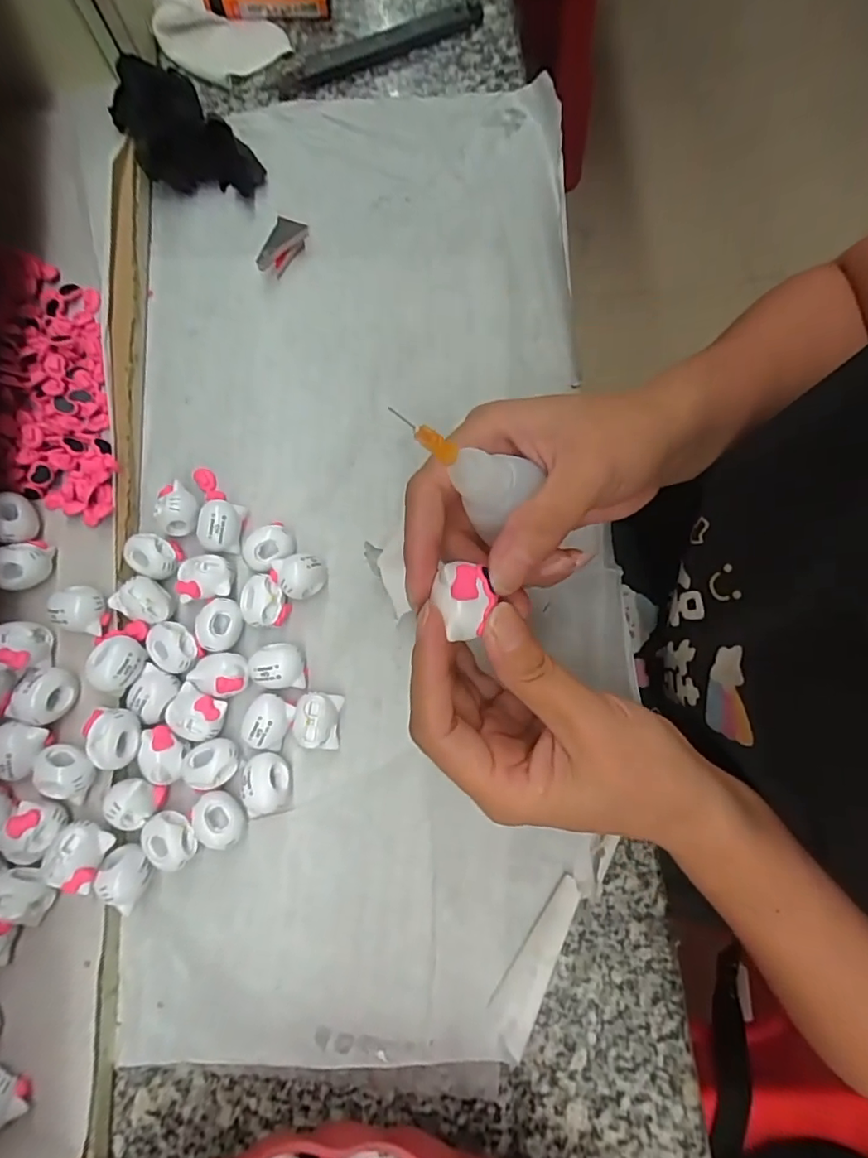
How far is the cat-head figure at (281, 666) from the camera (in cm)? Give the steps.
Edge pixels: (247, 666), (306, 667)
True size ~ 2.8 cm
Size in the image = sqrt((306 - 247)**2 + (667 - 666)**2) = 59 px
Focal length ~ 550 px
Distance from the camera = focal length * true size / size in the image = 550 * 2.8 / 59 = 26.1 cm
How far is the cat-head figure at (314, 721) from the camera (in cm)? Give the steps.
Edge pixels: (317, 691), (317, 749)
True size ~ 2.7 cm
Size in the image = 749 - 691 = 58 px
Distance from the camera = focal length * true size / size in the image = 550 * 2.7 / 58 = 25.6 cm
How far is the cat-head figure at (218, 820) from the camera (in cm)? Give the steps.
Edge pixels: (218, 790), (218, 851)
True size ~ 2.7 cm
Size in the image = 851 - 790 = 61 px
Distance from the camera = focal length * true size / size in the image = 550 * 2.7 / 61 = 24.3 cm
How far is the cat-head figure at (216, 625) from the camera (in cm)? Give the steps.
Edge pixels: (219, 598), (219, 652)
True size ~ 2.6 cm
Size in the image = 652 - 598 = 54 px
Distance from the camera = focal length * true size / size in the image = 550 * 2.6 / 54 = 26.5 cm
